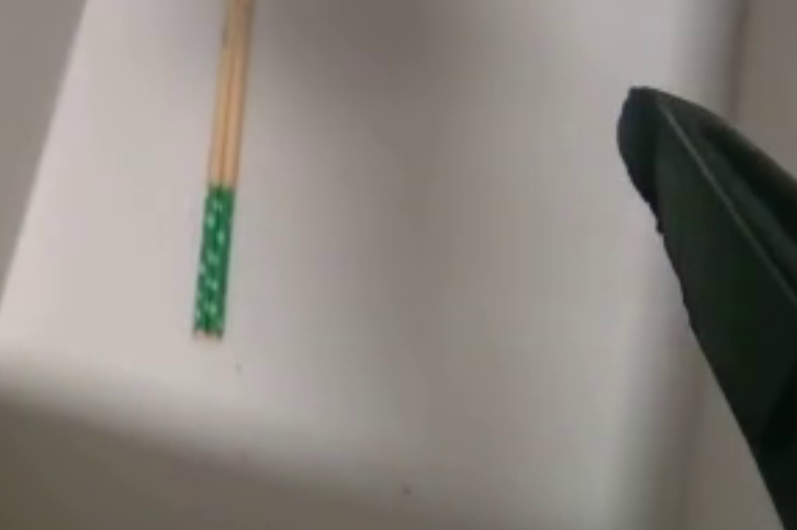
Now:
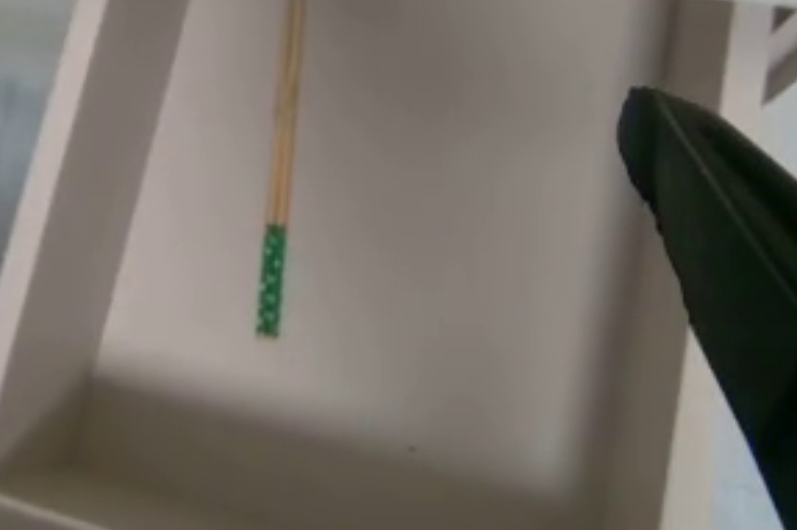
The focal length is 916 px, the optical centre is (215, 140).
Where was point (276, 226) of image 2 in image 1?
[221, 187]
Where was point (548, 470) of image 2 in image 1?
[600, 521]
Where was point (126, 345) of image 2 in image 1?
[21, 349]
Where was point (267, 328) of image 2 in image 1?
[208, 325]
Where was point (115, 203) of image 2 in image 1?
[3, 154]
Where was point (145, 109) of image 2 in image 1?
[50, 32]
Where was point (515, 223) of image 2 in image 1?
[544, 181]
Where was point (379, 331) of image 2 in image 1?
[359, 328]
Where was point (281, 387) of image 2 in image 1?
[227, 404]
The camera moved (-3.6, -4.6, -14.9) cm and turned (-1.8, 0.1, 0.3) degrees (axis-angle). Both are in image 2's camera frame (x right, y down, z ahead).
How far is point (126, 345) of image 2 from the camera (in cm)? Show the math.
Match in image 1: (21, 349)
Lens distortion: small
Corrected for the turn = (21, 349) rotated by (1.8, -0.1, -0.3) degrees = (22, 320)
Shift in x = 22 − 126 = -104 px
Pixels from centre = 22 − 215 = -193 px
Depth = (focal length × move right − pixels from centre × move ahead) / shift = (916 × (-3.6) − (-193) × (-14.9)) / (-104) = (-3297.6 − 2875.7) / (-104) = -6173.3 / (-104) = 59.4 cm
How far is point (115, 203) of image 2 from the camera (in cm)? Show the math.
Match in image 1: (3, 154)
Lens distortion: small
Corrected for the turn = (3, 154) rotated by (1.8, -0.1, -0.3) degrees = (1, 126)
Shift in x = 1 − 115 = -114 px
Pixels from centre = 1 − 215 = -214 px
Depth = (focal length × move right − pixels from centre × move ahead) / shift = (916 × (-3.6) − (-214) × (-14.9)) / (-114) = (-3297.6 − 3188.6) / (-114) = -6486.2 / (-114) = 56.9 cm
